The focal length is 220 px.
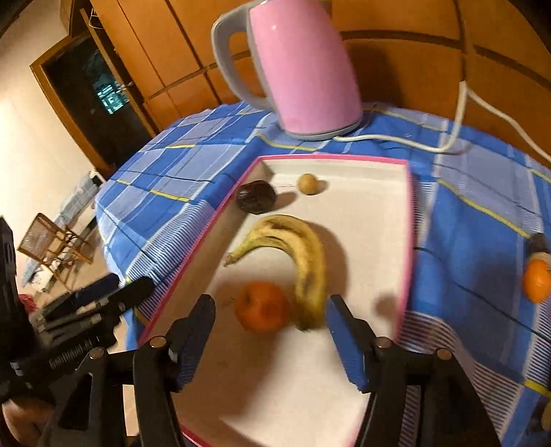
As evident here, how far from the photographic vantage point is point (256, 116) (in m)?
0.48

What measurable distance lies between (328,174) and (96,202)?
31.17 inches

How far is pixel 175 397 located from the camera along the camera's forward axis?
138 mm

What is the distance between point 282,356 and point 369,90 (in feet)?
1.59

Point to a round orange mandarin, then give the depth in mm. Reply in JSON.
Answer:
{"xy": [262, 306], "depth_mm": 146}

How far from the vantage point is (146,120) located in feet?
5.09

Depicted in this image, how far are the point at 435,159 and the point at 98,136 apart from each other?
4423 mm

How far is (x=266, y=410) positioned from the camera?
0.12m

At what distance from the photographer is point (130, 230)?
0.34 metres

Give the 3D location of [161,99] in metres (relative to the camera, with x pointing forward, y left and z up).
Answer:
(0.949, 0.599, 0.675)

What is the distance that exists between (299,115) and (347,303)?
0.27m

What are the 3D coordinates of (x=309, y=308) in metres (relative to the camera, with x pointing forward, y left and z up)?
(0.145, -0.024, -0.059)

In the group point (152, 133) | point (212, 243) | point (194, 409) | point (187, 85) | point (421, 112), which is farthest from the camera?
point (152, 133)

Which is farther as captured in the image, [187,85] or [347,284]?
[187,85]

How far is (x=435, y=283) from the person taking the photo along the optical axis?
13.0 centimetres

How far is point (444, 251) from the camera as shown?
0.16m

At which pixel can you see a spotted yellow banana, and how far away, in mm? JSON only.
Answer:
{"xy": [304, 261], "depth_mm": 167}

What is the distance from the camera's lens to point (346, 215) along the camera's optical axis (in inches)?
8.56

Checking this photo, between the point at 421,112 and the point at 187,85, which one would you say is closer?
the point at 421,112
